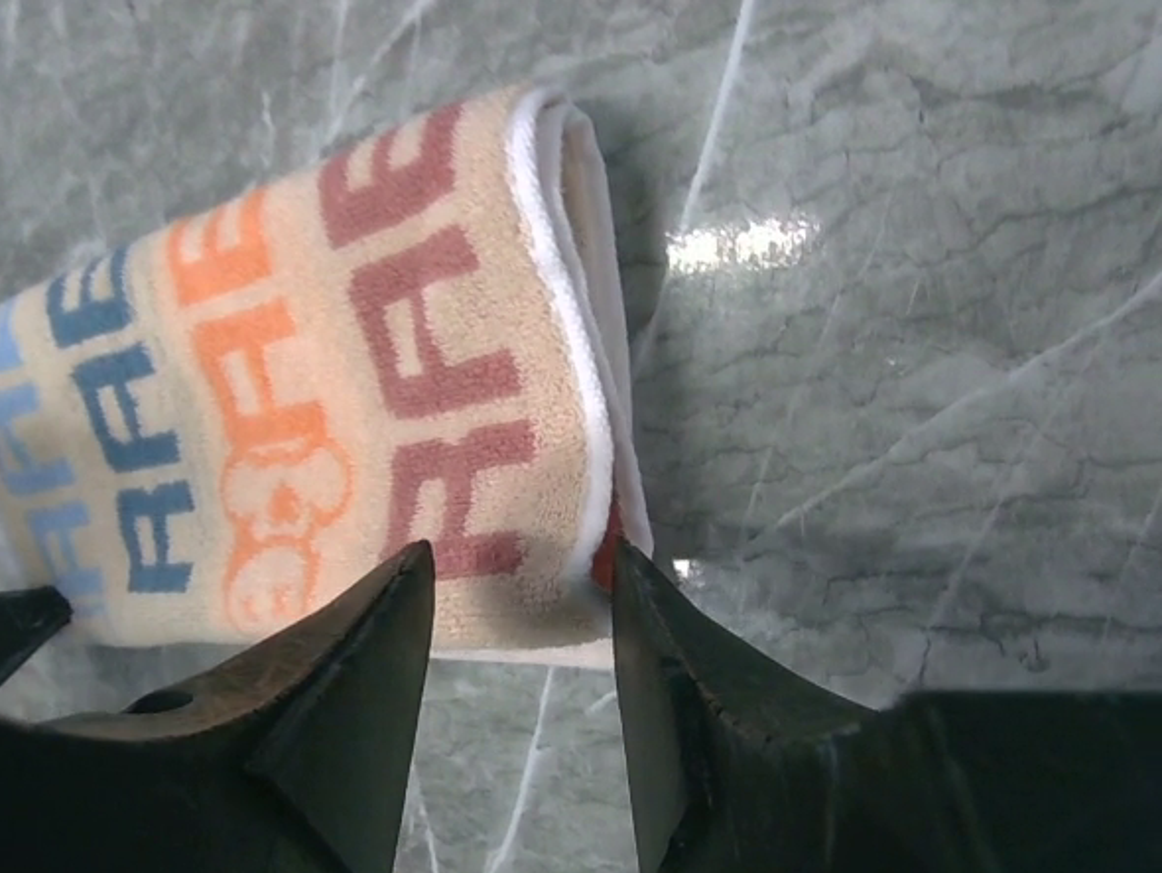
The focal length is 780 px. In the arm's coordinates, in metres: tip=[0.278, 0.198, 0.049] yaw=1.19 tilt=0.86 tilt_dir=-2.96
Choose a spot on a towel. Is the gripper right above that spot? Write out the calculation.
Towel: pixel (363, 359)
Spot straight below the gripper: (542, 555)
Error right in the image ≈ -0.052 m
Error up in the image ≈ 0.038 m
Image right, in the arm's axes = (cos(yaw), sin(yaw)) = (cos(1.19), sin(1.19)) = (0.372, 0.928)
Image up, in the arm's axes = (-sin(yaw), cos(yaw)) = (-0.928, 0.372)
Move = error right · image right + error up · image up = -0.052 · (0.372, 0.928) + 0.038 · (-0.928, 0.372) = (-0.055, -0.034) m
Goal = tip + move = (0.278, 0.198) + (-0.055, -0.034) = (0.223, 0.164) m
Distance to move = √((-0.055)² + (-0.034)²) = 0.065 m
Lined up (within 0.02 m)? 0.065 ≥ 0.02, so no
